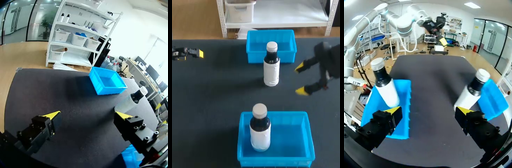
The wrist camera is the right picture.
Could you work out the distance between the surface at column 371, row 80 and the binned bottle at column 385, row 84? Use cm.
175.7 centimetres
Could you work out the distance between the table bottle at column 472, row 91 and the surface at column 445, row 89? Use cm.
18.9 centimetres
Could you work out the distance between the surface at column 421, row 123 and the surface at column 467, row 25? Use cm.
521.4 centimetres
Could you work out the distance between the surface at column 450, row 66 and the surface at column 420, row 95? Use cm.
34.5 centimetres
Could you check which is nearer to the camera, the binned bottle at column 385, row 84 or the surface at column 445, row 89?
the binned bottle at column 385, row 84
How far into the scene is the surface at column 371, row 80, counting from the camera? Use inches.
55.8 inches
